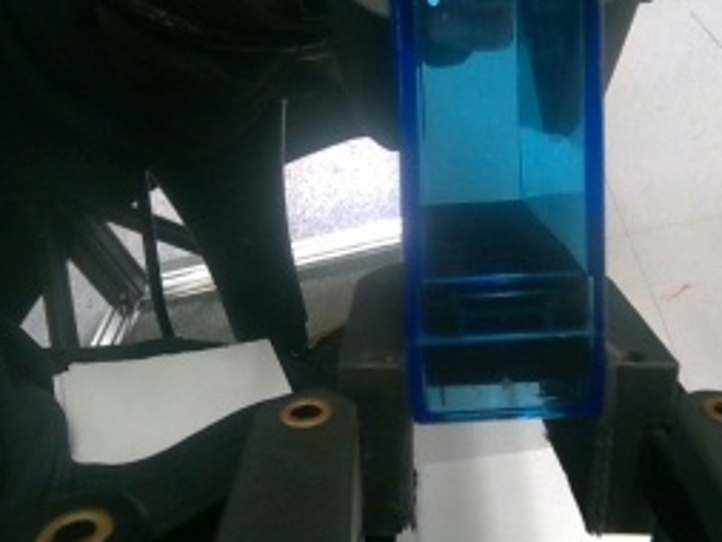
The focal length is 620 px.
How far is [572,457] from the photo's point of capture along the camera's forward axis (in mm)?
84

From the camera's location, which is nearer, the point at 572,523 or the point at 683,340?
the point at 572,523

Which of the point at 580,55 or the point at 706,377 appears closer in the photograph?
the point at 580,55

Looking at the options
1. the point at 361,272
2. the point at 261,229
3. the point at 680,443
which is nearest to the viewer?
the point at 680,443

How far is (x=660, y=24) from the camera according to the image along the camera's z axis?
1.268ft

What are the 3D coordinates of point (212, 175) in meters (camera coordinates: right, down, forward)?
(-0.096, -0.063, 0.422)

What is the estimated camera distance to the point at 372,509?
8.0 cm

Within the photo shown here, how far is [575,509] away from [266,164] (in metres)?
0.310

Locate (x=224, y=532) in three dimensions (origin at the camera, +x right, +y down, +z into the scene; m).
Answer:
(-0.012, 0.023, 0.055)

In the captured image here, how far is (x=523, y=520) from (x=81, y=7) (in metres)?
0.280

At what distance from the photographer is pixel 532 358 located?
0.243 feet

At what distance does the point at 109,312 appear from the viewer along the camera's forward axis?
146.1 cm

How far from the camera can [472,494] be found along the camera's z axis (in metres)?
0.208

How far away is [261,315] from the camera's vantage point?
0.497 metres

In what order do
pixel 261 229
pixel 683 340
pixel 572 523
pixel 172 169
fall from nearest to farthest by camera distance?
pixel 572 523, pixel 683 340, pixel 172 169, pixel 261 229

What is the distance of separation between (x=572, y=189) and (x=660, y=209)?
22.8cm

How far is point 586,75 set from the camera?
0.070 m

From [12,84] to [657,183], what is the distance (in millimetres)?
314

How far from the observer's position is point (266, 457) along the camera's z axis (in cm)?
6.4

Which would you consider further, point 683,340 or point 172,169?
point 172,169

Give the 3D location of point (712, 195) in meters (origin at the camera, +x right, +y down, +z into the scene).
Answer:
(0.160, -0.035, 0.268)

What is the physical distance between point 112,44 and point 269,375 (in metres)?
0.176

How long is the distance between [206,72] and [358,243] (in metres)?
1.106
